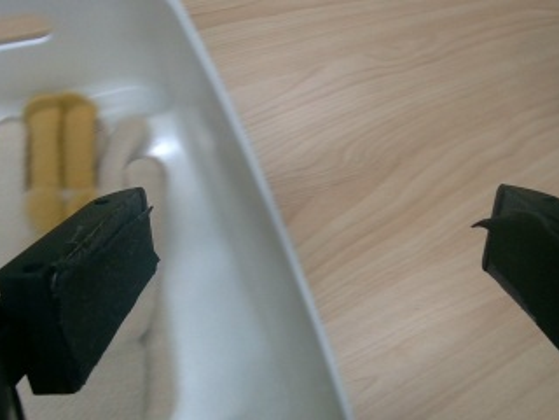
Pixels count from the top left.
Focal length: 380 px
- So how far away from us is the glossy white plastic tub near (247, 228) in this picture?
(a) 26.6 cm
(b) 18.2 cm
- (a) 26.6 cm
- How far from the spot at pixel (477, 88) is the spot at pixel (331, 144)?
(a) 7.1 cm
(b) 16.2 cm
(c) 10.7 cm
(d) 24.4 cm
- (b) 16.2 cm
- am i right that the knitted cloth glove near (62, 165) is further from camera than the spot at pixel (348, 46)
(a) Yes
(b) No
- (b) No
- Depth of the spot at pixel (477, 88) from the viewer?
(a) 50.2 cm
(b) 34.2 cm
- (b) 34.2 cm
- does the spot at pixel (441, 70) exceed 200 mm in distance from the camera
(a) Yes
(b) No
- (a) Yes
